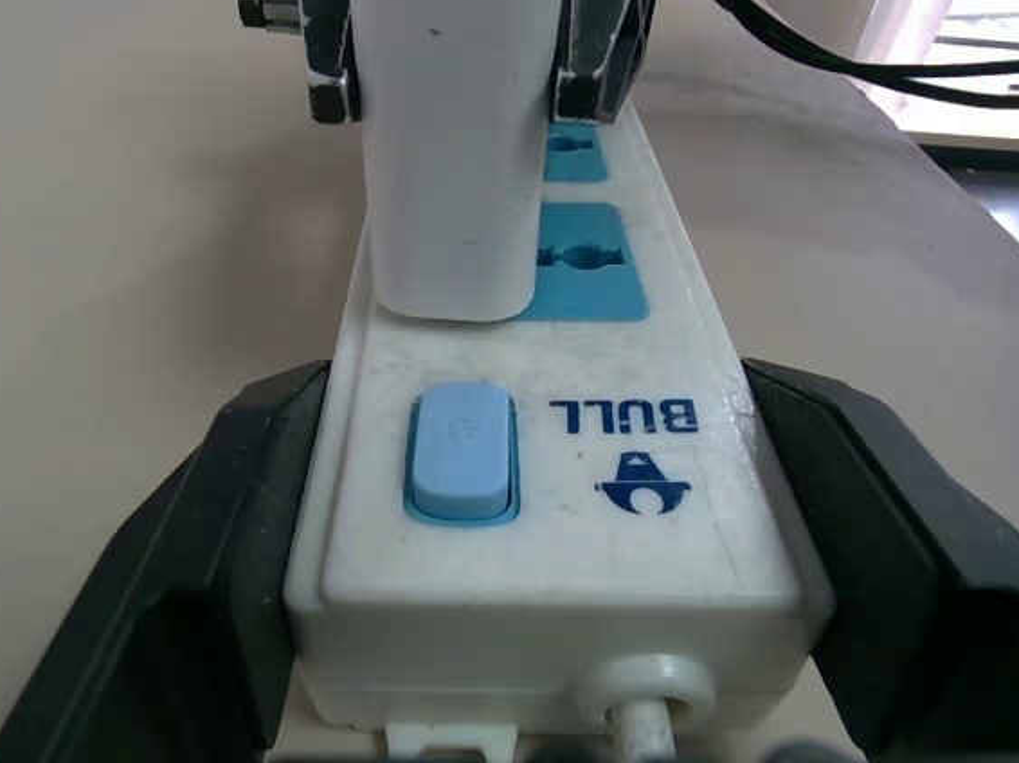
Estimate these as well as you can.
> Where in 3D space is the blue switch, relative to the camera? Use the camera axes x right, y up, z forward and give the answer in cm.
(0.0, -1.3, 8.4)
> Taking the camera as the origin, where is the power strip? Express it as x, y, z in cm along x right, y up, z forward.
(2.0, -2.5, 7.4)
